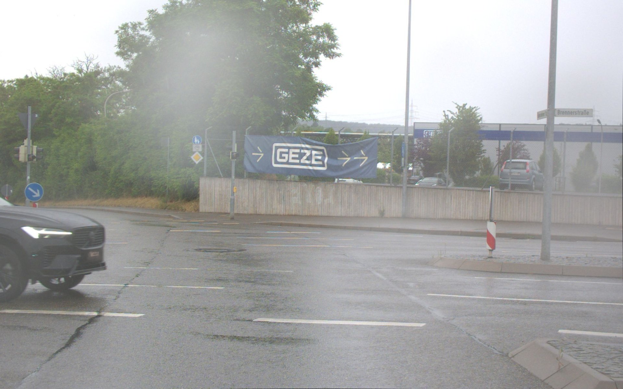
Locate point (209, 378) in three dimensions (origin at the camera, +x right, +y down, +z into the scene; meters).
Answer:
(-0.76, 1.42, 8.45)

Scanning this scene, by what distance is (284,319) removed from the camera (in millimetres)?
12176

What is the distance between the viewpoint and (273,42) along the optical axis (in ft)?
155

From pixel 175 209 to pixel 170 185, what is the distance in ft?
30.7

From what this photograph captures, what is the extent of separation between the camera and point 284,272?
18474mm

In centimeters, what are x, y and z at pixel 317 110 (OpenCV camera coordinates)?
(37, -354, 4953)

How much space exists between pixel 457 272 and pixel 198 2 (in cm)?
4166

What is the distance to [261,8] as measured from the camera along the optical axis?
152 ft

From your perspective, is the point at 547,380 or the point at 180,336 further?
the point at 180,336

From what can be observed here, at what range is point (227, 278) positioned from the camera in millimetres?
16764

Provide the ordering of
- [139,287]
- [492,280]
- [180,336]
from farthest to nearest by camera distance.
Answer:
1. [492,280]
2. [139,287]
3. [180,336]

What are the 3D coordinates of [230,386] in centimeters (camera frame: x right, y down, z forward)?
(-58, 144, 821)

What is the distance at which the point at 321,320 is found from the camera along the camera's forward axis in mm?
11938

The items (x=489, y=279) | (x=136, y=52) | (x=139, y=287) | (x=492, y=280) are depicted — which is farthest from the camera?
(x=136, y=52)

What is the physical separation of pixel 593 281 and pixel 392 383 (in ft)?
32.9

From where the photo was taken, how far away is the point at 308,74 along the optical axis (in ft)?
156

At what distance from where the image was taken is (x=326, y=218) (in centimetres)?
3937

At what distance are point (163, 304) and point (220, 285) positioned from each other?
2.48m

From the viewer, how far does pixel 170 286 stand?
1566 centimetres

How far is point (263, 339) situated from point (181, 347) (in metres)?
0.90

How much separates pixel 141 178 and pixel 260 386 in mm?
61336

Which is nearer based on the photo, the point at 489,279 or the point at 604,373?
the point at 604,373

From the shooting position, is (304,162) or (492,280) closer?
(492,280)
